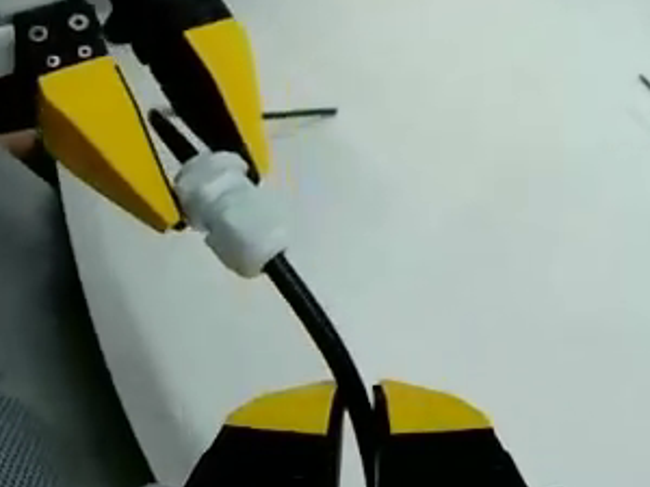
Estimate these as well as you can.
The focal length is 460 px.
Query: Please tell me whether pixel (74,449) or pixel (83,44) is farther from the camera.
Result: pixel (74,449)
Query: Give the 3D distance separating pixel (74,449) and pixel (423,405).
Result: 22.4 cm
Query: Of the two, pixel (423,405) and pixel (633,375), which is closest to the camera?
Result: pixel (423,405)
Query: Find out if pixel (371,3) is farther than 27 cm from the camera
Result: yes
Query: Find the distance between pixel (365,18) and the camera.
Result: 50.4 cm
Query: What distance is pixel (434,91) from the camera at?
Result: 42.7 cm
